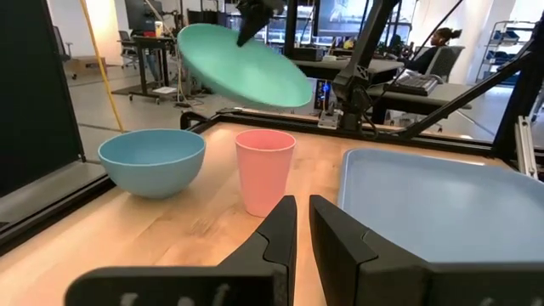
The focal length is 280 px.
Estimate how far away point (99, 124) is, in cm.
301.4
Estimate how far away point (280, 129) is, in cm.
75.2
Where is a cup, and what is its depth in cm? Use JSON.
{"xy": [257, 161], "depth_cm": 34.1}
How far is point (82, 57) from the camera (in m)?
4.63
